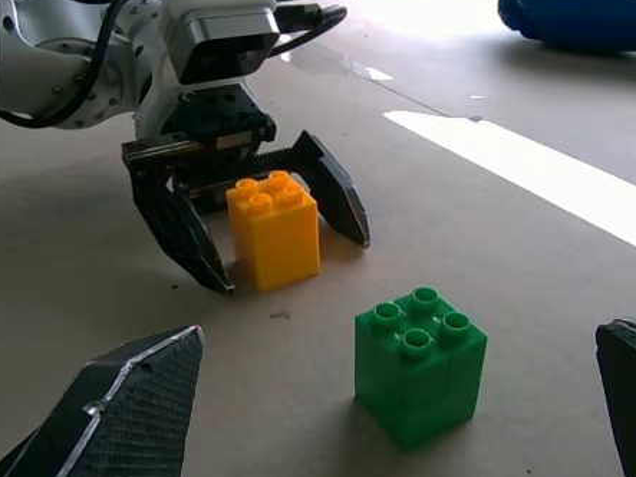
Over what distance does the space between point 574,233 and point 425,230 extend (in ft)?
0.260

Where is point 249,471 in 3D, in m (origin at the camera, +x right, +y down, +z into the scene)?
(-0.022, 0.076, 0.181)

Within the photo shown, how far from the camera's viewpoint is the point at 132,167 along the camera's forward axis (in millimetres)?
265

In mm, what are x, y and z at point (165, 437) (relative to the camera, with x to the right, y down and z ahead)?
(-22, 29, 83)

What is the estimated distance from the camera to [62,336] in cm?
24.1

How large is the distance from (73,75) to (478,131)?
0.869 ft

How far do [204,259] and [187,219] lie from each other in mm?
20

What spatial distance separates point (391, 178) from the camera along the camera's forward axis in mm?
354

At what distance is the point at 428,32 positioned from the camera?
2.166 feet

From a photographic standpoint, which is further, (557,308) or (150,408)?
(557,308)

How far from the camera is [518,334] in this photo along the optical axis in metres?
0.232

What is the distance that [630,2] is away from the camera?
0.533m

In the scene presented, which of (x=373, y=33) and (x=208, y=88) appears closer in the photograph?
(x=208, y=88)

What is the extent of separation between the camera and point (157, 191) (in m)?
0.266

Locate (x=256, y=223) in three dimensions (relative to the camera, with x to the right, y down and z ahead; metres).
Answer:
(-0.026, -0.006, 0.245)

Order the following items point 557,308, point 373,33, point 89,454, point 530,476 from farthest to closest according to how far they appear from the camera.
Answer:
1. point 373,33
2. point 557,308
3. point 530,476
4. point 89,454

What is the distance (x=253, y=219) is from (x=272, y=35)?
0.283 ft

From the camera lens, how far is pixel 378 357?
7.13 inches

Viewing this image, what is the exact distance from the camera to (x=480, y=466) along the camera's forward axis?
18.0cm

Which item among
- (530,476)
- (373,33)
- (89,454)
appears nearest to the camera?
(89,454)

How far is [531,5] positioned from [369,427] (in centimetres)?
52.9

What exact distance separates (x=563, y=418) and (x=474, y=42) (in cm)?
51.5

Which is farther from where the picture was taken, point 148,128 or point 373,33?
point 373,33
